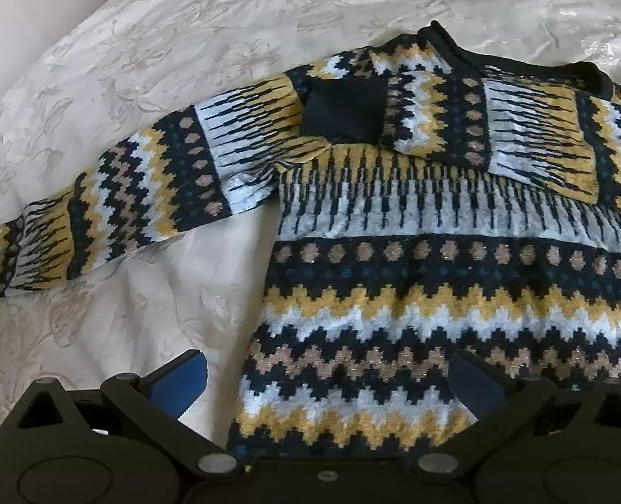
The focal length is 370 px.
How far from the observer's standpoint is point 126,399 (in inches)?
2.94

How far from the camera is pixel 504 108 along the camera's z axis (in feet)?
0.81

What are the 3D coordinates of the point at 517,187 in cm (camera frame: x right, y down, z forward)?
(13.6, -4.5, 21.8)

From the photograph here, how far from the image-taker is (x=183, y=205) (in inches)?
10.36

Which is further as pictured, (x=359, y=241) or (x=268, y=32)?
(x=268, y=32)

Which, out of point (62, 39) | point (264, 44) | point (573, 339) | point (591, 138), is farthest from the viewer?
point (62, 39)

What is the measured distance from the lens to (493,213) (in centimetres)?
21.0

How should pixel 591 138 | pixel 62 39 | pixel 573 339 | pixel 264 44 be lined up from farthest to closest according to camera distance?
pixel 62 39 > pixel 264 44 > pixel 591 138 > pixel 573 339

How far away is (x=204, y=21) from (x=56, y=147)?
0.25 meters

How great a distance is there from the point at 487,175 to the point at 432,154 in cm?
4.0

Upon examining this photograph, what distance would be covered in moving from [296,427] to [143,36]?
1.758ft

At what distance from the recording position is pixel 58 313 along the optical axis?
9.65 inches

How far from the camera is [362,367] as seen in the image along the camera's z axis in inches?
7.55

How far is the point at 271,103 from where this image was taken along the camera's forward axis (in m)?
0.30

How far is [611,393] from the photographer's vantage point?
0.06 metres

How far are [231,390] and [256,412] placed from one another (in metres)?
0.02

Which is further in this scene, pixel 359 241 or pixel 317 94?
pixel 317 94

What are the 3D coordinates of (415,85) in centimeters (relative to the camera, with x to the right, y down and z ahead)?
(8.2, -13.5, 27.0)

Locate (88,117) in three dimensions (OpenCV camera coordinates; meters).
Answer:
(-0.258, -0.157, 0.357)

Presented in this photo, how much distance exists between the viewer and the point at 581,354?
16.0 centimetres

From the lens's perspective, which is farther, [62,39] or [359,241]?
[62,39]

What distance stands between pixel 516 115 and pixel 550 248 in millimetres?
113

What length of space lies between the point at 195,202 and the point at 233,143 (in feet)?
0.19
